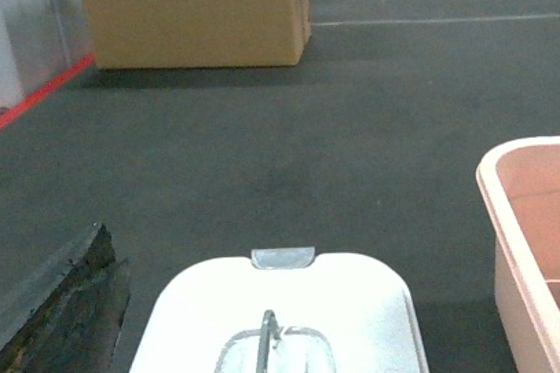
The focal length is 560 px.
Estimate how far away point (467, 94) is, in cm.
97.8
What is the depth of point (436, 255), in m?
0.57
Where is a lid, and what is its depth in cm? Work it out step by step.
Position in the image: (319, 329)
Edge pixels: (141, 343), (423, 343)
Apparent span = 423 - 141 = 282 px
True span ~ 23.9 cm
Depth = focal length * true span / apparent span = 560 * 23.9 / 282 = 47.5 cm
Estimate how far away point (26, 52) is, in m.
1.14
